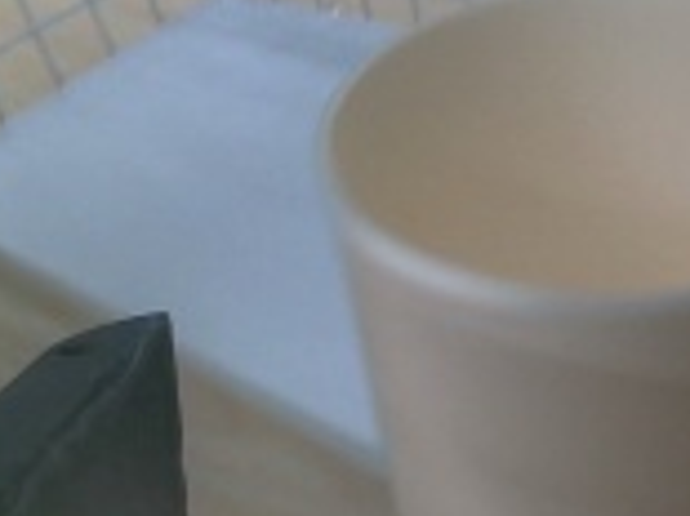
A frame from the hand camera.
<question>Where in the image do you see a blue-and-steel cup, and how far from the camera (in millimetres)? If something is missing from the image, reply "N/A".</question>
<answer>N/A</answer>
